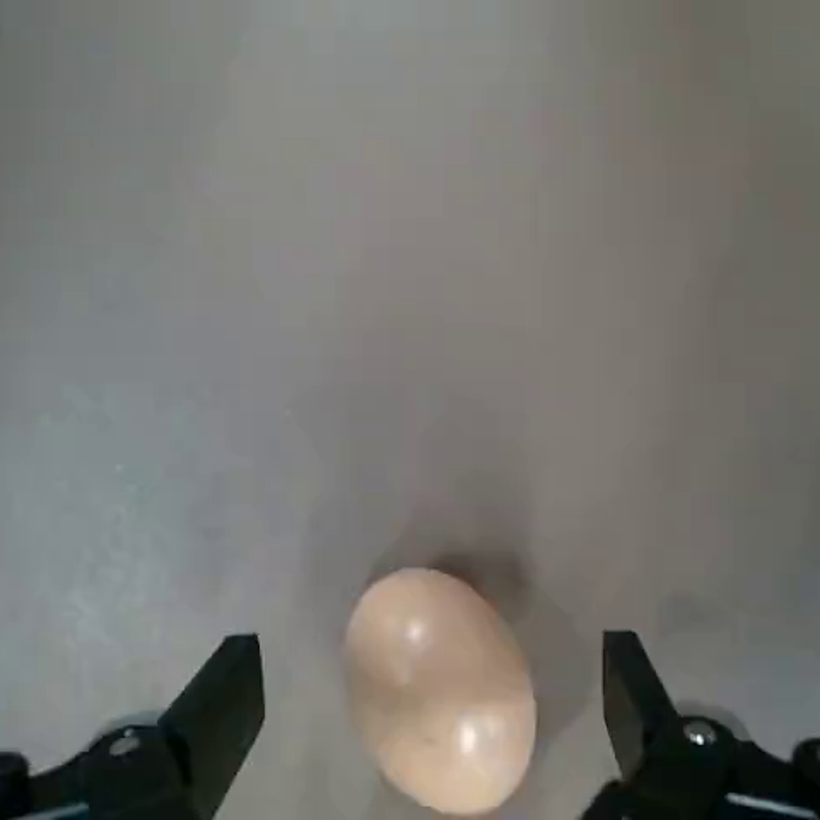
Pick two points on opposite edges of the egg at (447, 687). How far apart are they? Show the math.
True size ≈ 4.2 cm
Edge pixels: (361, 734), (521, 649)
Apparent size = sqrt((521 - 361)^2 + (734 - 649)^2) = 181 px
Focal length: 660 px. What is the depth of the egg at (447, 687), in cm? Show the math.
Depth = focal length * true size / apparent size = 660 * 4.2 / 181 = 15.3 cm
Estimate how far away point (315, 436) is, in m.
0.185
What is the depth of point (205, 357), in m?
0.187
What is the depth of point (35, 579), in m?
0.183
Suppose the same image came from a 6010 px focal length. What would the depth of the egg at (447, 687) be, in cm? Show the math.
Depth = focal length * true size / apparent size = 6010 * 4.2 / 181 = 139.5 cm
